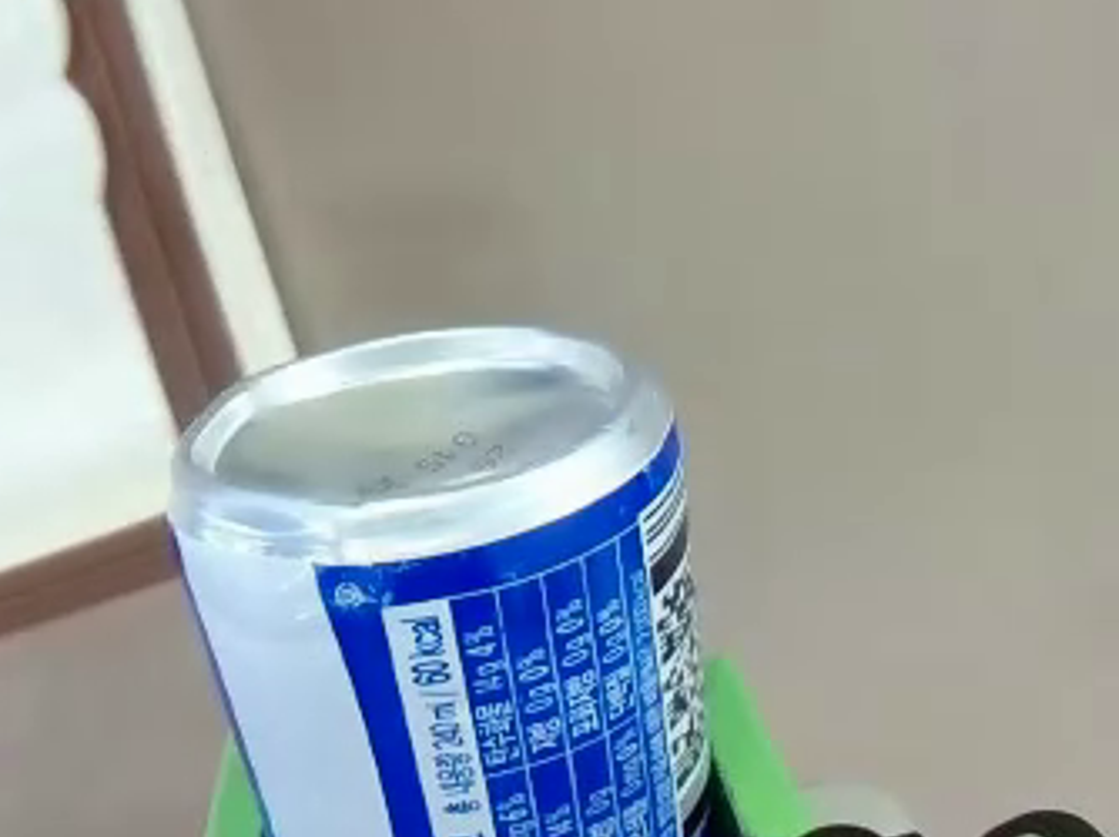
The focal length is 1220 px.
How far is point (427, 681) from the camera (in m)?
0.104
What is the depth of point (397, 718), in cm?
10.5
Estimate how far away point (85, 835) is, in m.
0.416
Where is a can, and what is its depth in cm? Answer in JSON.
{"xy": [430, 530], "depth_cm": 10.1}
